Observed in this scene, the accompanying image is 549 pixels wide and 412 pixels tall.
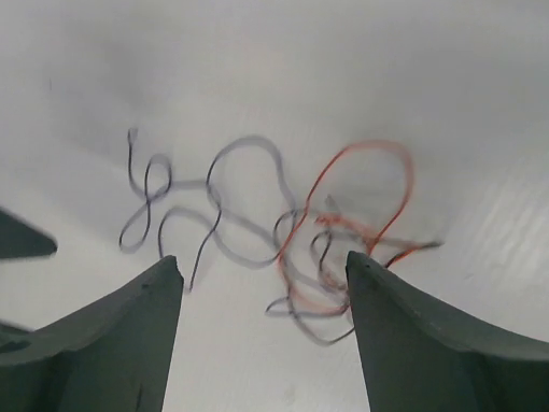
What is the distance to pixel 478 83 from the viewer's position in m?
0.257

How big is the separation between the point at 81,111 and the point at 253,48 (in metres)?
0.175

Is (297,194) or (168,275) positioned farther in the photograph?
(297,194)

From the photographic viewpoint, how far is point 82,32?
1.200 ft

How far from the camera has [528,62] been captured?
0.809 ft

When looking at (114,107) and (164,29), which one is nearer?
(164,29)

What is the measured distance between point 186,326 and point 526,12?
1.078 feet

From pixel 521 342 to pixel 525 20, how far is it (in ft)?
0.784

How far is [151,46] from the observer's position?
341 mm

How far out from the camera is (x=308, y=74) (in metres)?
0.296

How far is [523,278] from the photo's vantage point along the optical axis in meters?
0.259

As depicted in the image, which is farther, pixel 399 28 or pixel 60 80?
pixel 60 80

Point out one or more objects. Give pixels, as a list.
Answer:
- blue wire [236, 201]

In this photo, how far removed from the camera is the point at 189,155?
0.338m

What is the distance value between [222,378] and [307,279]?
0.119 metres

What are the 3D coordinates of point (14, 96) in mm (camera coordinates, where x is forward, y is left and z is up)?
(405, 254, 107)

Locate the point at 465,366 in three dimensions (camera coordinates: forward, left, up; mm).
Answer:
(62, -28, -24)

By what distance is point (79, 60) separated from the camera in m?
0.371
